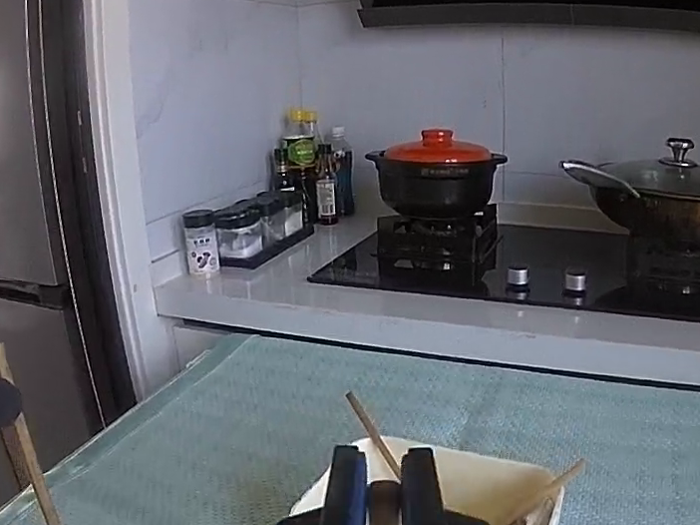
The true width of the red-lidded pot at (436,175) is 19.8 centimetres.
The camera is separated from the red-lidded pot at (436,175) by 99.0 centimetres.
